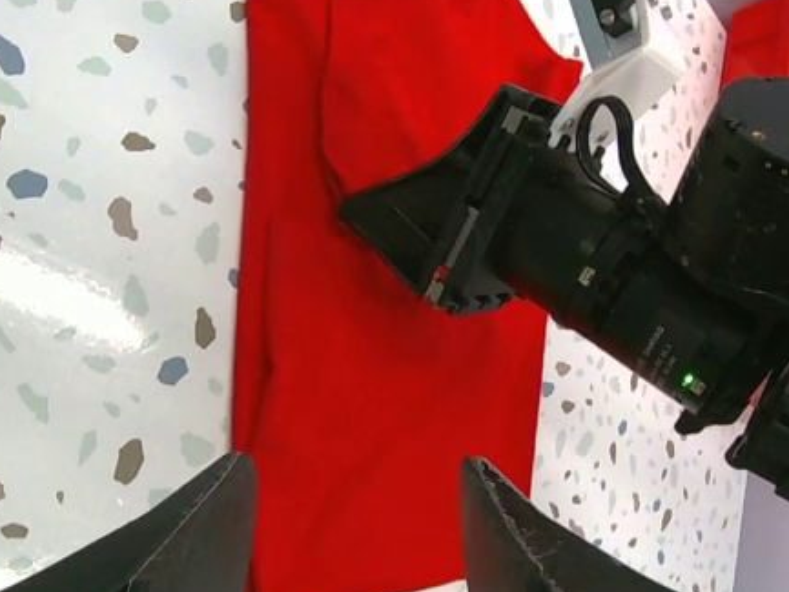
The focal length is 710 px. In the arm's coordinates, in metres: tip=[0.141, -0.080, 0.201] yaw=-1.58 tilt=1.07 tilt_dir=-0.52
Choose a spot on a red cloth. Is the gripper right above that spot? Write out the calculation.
Red cloth: at (385, 35)
Spot straight below the gripper: (51, 428)
Error right in the image: about 0.171 m
Error up in the image: about 0.219 m
Image right, in the arm's axes = (cos(yaw), sin(yaw)) = (cos(-1.58), sin(-1.58)) = (-0.009, -1.000)
Image up, in the arm's axes = (-sin(yaw), cos(yaw)) = (1.000, -0.009)
Move = error right * image right + error up * image up = 0.171 * (-0.009, -1.000) + 0.219 * (1.000, -0.009) = (0.217, -0.173) m
New position = tip + move = (0.141, -0.080) + (0.217, -0.173) = (0.358, -0.253) m
Distance to move = sqrt(0.217^2 + (-0.173)^2) = 0.278 m
Lined up (within 0.02 m)? 0.278 >= 0.02, so no
